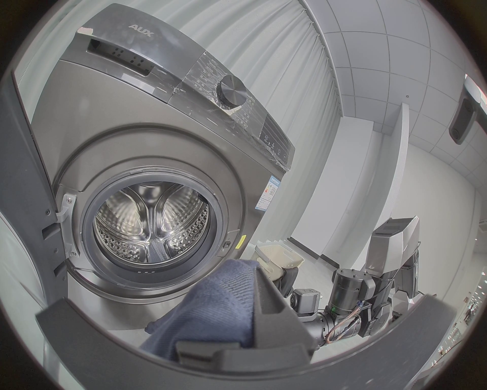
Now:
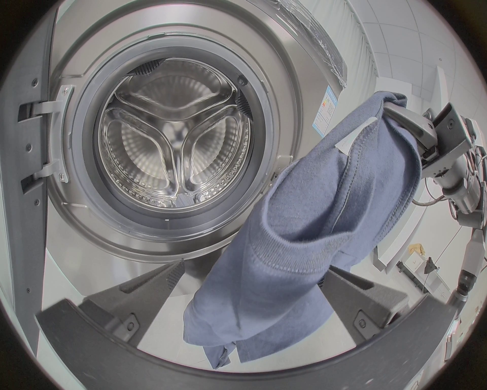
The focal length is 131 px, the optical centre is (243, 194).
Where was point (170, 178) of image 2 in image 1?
[143, 227]
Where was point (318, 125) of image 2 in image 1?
[260, 206]
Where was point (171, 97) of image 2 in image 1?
hidden
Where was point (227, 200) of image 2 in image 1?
[190, 259]
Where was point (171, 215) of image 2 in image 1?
[149, 268]
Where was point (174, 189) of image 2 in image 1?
[147, 236]
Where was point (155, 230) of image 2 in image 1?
[140, 283]
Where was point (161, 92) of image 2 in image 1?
hidden
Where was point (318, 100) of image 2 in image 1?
[261, 190]
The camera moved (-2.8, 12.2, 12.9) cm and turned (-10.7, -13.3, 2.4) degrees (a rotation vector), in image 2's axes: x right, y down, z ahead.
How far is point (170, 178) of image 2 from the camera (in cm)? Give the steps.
Match in image 1: (143, 227)
Lens distortion: too large to triangulate
Depth ≈ 47.2 cm
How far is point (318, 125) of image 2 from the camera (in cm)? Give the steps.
Match in image 1: (260, 206)
Lens distortion: too large to triangulate
Depth ≈ 26.8 cm
